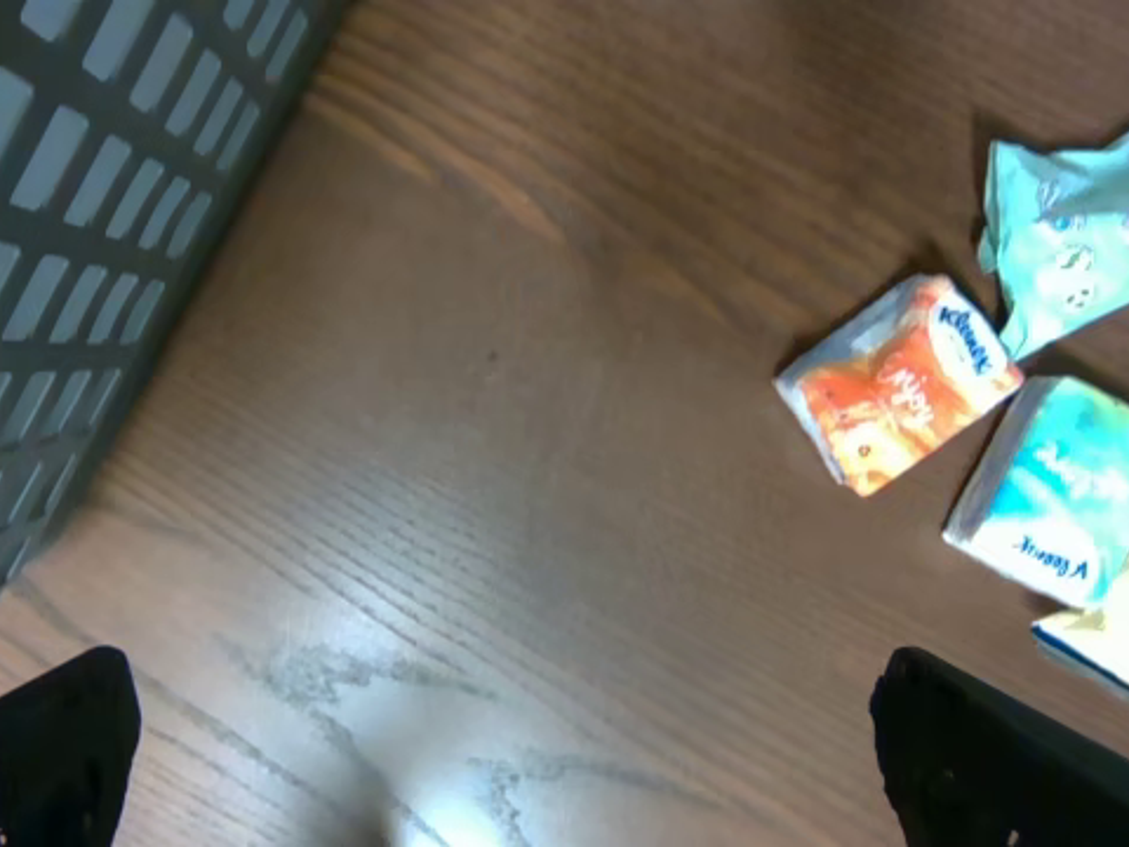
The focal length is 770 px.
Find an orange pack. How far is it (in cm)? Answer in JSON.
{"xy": [906, 375], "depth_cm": 27.5}
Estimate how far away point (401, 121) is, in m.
0.32
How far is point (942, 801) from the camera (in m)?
0.08
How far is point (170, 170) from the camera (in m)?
0.24
